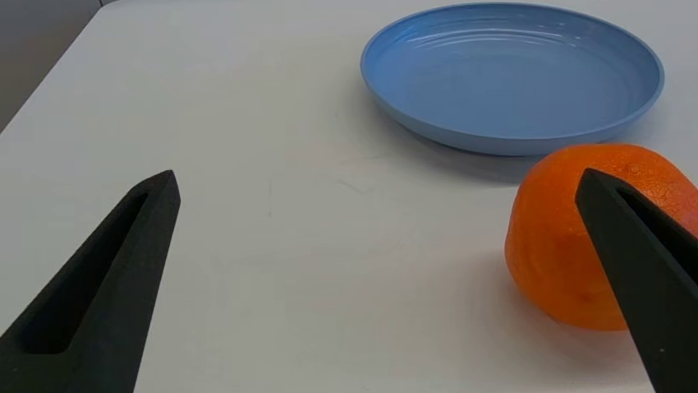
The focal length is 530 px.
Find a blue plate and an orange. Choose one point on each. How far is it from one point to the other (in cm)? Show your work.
Blue plate: pixel (511, 79), depth ≈ 39.1 cm
Orange: pixel (551, 253), depth ≈ 21.3 cm
Offset across the image ≈ 12.0 cm
Depth offset = 39.1 − 21.3 = 17.8 cm
Straight-line distance = √(offset across the image² + depth offset²) = √(12.0² + 17.8²) = 21.5 cm
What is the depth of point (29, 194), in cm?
33.8
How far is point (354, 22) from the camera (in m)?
0.503
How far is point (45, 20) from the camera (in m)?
0.610
